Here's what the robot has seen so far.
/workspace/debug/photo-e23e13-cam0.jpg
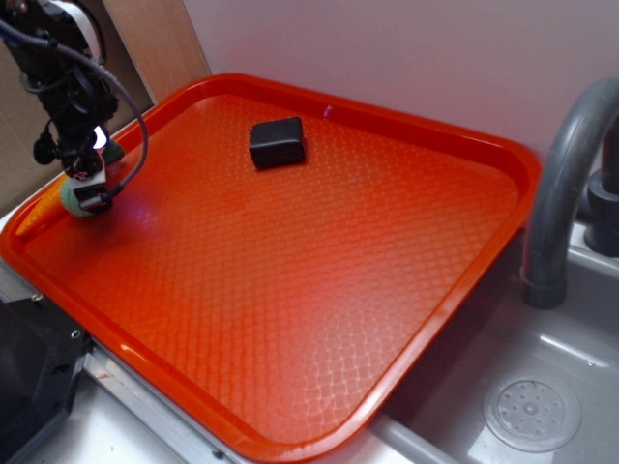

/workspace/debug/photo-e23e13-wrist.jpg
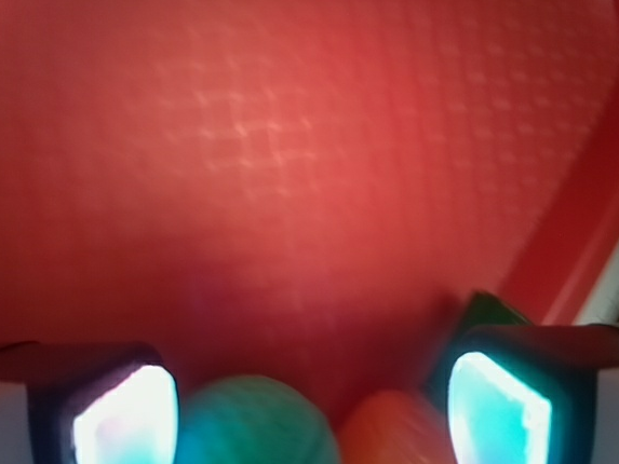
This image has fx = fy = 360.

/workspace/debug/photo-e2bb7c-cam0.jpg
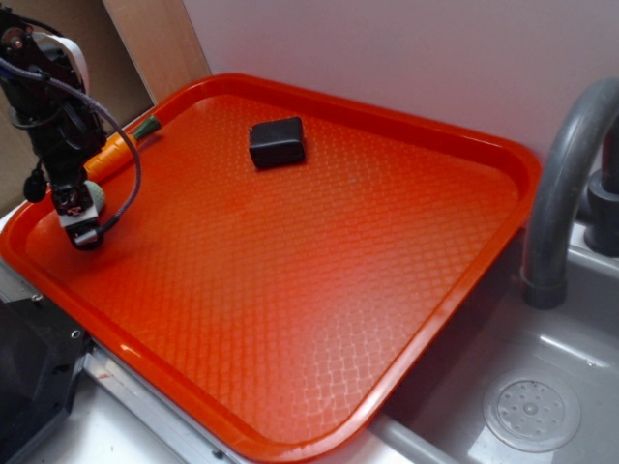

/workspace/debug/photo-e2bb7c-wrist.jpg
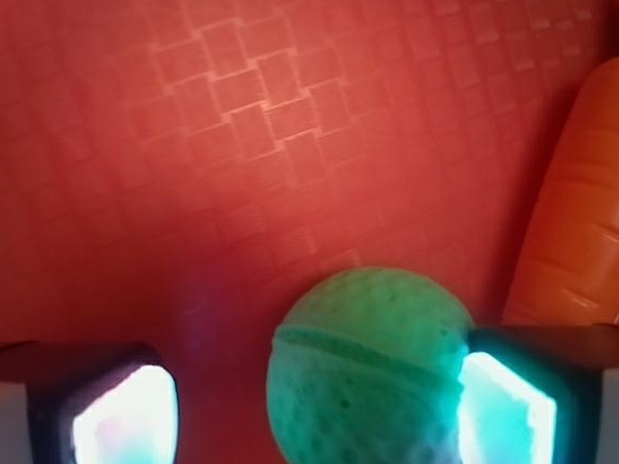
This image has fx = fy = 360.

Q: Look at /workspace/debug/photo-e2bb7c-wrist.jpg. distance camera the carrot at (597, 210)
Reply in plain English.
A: About 68 millimeters.
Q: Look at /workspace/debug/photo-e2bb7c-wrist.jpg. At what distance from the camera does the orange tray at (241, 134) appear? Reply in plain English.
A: About 74 millimeters from the camera.
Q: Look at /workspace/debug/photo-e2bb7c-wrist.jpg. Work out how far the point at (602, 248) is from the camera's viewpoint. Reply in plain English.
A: Its depth is about 68 millimeters.
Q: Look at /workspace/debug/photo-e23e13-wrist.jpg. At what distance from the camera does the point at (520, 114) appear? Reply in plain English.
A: Roughly 110 millimeters from the viewpoint.
